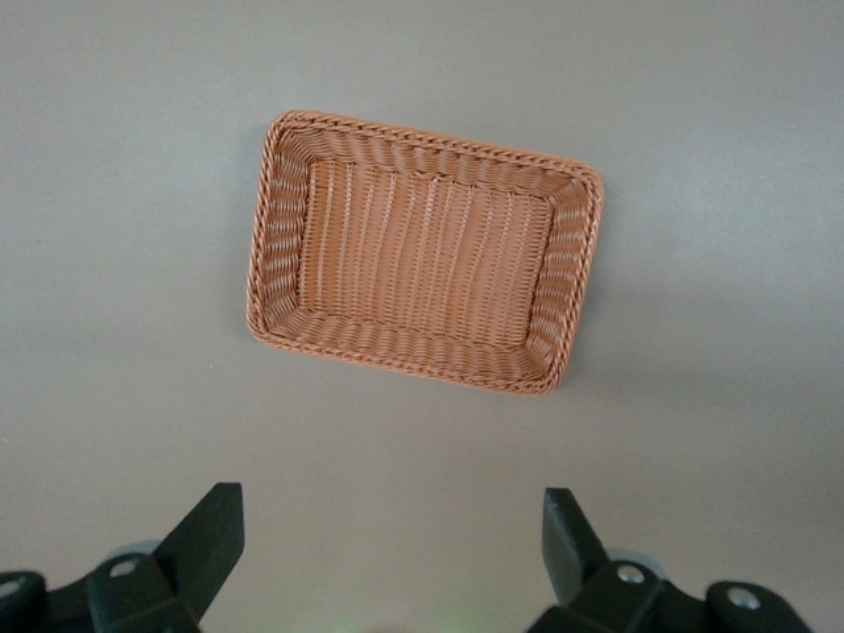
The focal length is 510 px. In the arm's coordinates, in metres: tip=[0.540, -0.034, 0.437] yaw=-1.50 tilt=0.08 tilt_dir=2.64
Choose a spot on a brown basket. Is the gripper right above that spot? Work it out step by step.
Brown basket: at (423, 253)
Going straight down, the gripper lands at: (433, 318)
Gap right in the picture: about -0.009 m
Gap up in the picture: about 0.074 m
Picture right, in the arm's axes = (cos(yaw), sin(yaw)) = (cos(-1.50), sin(-1.50)) = (0.071, -0.997)
Picture up, in the arm's axes = (-sin(yaw), cos(yaw)) = (0.997, 0.071)
Move = gap right * picture right + gap up * picture up = -0.009 * (0.071, -0.997) + 0.074 * (0.997, 0.071) = (0.073, 0.014) m
Target = tip + move = (0.540, -0.034) + (0.073, 0.014) = (0.613, -0.020) m
Length of the move = sqrt(0.073^2 + 0.014^2) = 0.074 m
Lined up (within 0.02 m)? 0.074 >= 0.02, so no
